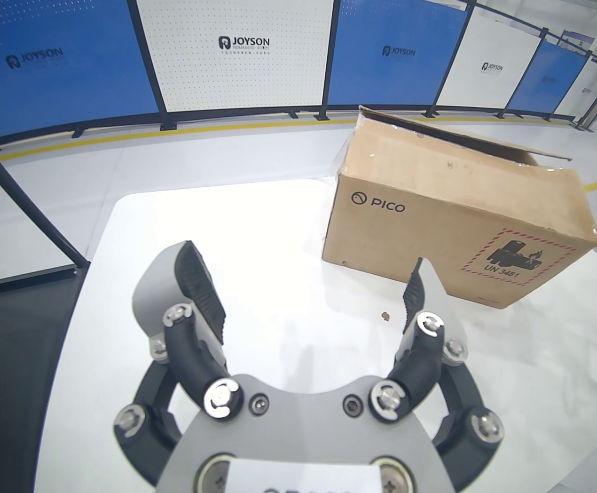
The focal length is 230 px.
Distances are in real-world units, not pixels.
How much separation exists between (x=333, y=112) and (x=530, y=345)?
8.718ft

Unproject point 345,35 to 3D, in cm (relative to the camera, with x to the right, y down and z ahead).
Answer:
(40.5, -187.0, 188.4)

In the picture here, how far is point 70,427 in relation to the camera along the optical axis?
0.697 feet

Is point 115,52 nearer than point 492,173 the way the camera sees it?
No

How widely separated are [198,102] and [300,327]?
234.6 centimetres

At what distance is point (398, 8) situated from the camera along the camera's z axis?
1.808 metres

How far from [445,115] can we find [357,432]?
148.81 inches

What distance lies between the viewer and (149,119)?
76.28 inches

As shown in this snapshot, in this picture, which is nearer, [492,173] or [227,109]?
[492,173]

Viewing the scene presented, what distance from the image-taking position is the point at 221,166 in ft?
5.479

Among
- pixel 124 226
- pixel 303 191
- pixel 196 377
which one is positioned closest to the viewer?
pixel 196 377

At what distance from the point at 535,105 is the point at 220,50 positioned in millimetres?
4586

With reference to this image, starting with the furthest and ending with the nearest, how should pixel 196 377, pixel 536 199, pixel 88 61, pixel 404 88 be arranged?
pixel 404 88 → pixel 88 61 → pixel 536 199 → pixel 196 377

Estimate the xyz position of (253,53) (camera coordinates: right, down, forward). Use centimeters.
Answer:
(-38.0, -160.9, 181.5)

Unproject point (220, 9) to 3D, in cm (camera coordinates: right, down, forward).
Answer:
(-57.9, -173.9, 154.6)

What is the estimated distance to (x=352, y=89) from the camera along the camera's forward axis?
7.446 feet

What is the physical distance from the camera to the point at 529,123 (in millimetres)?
3140

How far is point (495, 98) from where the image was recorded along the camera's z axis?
2797 mm

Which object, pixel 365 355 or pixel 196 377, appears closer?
pixel 196 377

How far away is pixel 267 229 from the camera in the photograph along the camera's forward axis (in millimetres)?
415

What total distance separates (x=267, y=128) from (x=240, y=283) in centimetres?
215.0

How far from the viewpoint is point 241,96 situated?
202.9 cm

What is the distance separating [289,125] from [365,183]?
7.434 ft
